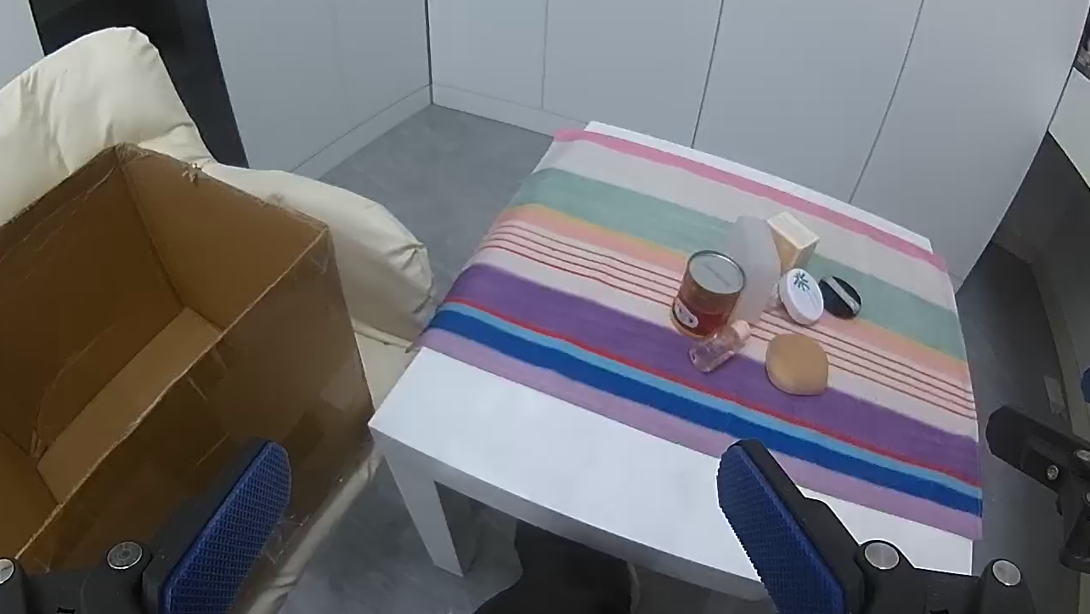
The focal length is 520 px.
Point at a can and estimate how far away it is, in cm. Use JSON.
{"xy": [711, 286], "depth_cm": 41.1}
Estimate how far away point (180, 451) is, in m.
0.214
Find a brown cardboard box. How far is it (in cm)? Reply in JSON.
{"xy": [155, 316], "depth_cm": 47.2}
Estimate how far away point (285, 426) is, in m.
0.296
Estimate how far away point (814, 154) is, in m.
1.125
